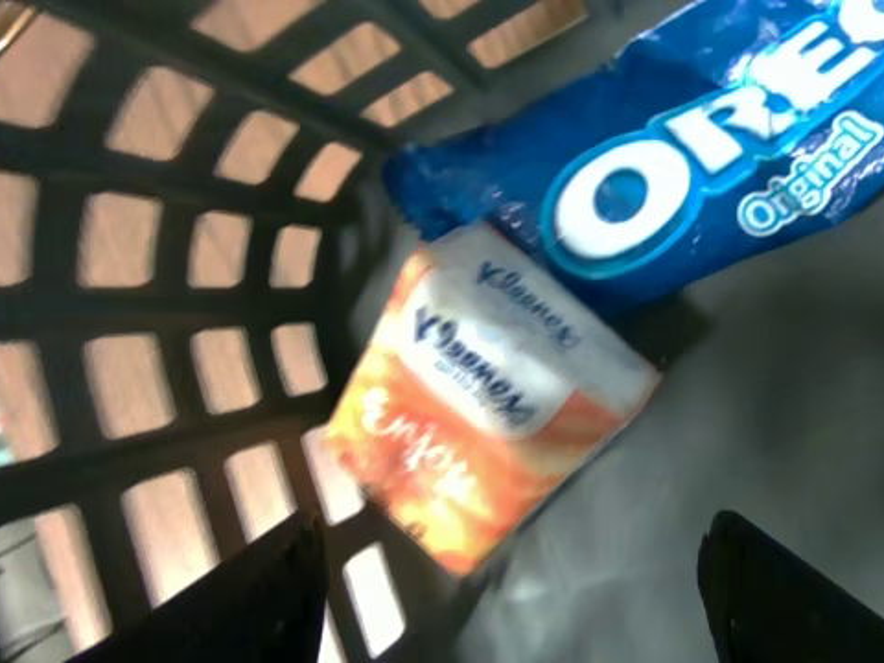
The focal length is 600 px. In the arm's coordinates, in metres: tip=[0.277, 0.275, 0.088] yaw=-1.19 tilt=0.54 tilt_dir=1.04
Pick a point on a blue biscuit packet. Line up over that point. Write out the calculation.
Blue biscuit packet: at (761, 111)
Where the gripper would land: (553, 493)
Offset right in the picture ≈ 0.038 m
Offset up in the picture ≈ 0.079 m
Picture right, in the arm's axes = (cos(yaw), sin(yaw)) = (cos(-1.19), sin(-1.19)) = (0.372, -0.928)
Picture up, in the arm's axes = (-sin(yaw), cos(yaw)) = (0.928, 0.372)
Move = offset right · picture right + offset up · picture up = 0.038 · (0.372, -0.928) + 0.079 · (0.928, 0.372) = (0.087, -0.006) m
Target = tip + move = (0.277, 0.275) + (0.087, -0.006) = (0.364, 0.269) m
Distance to move = √(0.087² + (-0.006)²) = 0.087 m
Lined up to begin with (within 0.02 m)? 0.087 ≥ 0.02, so no
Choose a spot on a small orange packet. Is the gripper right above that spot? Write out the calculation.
Small orange packet: at (496, 385)
Where the gripper would land: (553, 493)
Offset right in the picture ≈ -0.008 m
Offset up in the picture ≈ 0.023 m
Picture right, in the arm's axes = (cos(yaw), sin(yaw)) = (cos(-1.19), sin(-1.19)) = (0.372, -0.928)
Picture up, in the arm's axes = (-sin(yaw), cos(yaw)) = (0.928, 0.372)
Move = offset right · picture right + offset up · picture up = -0.008 · (0.372, -0.928) + 0.023 · (0.928, 0.372) = (0.018, 0.016) m
Target = tip + move = (0.277, 0.275) + (0.018, 0.016) = (0.295, 0.291) m
Distance to move = √(0.018² + 0.016²) = 0.024 m
Lined up (within 0.02 m)? 0.024 ≥ 0.02, so no
